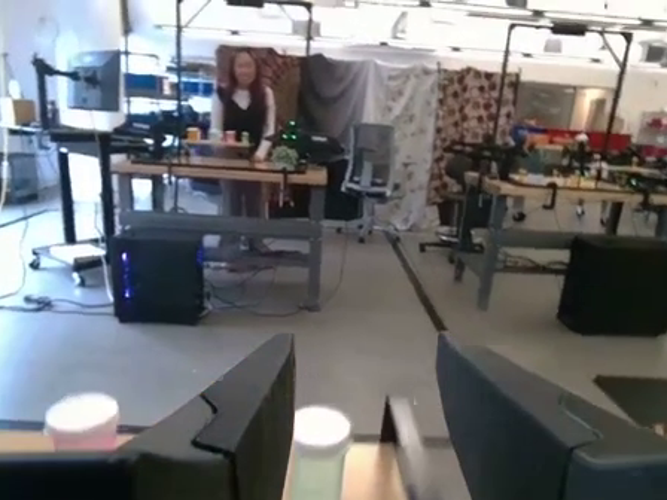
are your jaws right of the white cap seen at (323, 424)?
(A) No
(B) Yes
B
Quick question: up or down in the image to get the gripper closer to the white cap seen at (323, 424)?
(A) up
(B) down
B
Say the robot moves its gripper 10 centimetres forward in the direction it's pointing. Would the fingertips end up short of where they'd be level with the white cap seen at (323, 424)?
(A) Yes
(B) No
B
